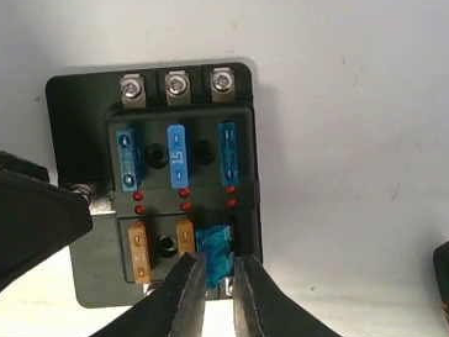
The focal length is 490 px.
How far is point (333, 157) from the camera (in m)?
0.176
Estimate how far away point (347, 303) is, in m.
0.190
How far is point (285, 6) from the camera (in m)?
0.164
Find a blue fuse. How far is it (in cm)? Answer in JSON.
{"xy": [177, 133], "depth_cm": 15.0}
